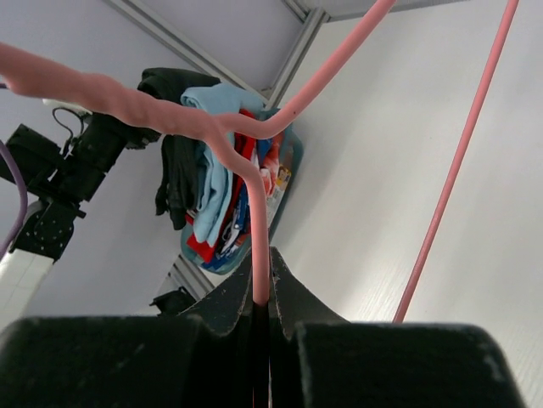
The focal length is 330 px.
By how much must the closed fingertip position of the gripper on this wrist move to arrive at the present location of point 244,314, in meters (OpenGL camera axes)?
(-0.002, -0.005, 0.073)

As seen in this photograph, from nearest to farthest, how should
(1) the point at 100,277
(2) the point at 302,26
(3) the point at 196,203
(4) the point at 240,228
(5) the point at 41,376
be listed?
(5) the point at 41,376 < (3) the point at 196,203 < (4) the point at 240,228 < (1) the point at 100,277 < (2) the point at 302,26

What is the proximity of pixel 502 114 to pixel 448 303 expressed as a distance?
271mm

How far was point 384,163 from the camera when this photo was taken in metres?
0.562

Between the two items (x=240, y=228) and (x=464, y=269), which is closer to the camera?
(x=464, y=269)

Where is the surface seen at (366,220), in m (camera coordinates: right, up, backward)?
(0.156, -0.022, -0.547)

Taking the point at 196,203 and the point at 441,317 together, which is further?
the point at 196,203

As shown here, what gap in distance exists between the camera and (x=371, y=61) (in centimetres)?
67.4

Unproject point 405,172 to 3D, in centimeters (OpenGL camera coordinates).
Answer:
(21.4, 5.4, -52.7)

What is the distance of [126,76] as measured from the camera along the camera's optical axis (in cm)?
69.5

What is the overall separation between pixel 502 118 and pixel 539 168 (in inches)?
3.59

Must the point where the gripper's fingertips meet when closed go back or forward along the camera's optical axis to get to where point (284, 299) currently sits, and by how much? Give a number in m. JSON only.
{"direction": "back", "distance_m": 0.062}

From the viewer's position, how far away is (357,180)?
1.932 ft

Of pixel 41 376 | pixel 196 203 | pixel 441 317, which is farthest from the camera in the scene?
pixel 196 203

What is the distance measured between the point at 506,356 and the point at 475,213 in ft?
0.561

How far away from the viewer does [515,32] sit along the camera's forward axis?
0.484m

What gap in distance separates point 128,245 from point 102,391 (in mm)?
878

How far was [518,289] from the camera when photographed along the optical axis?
1.218 ft

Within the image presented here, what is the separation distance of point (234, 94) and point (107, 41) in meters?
0.300

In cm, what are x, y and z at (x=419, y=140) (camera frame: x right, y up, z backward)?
(23.8, 10.6, -53.1)

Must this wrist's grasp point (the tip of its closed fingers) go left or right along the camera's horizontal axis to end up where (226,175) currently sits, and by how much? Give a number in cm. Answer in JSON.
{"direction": "left", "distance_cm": 6.8}

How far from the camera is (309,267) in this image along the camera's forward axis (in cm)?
59.4

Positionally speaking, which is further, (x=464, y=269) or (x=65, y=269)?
(x=65, y=269)

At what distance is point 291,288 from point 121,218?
2.609 feet

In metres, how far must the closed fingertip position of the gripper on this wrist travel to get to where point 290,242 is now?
0.503

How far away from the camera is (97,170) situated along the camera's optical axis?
1.558 ft

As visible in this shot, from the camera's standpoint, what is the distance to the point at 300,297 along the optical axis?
0.089 m
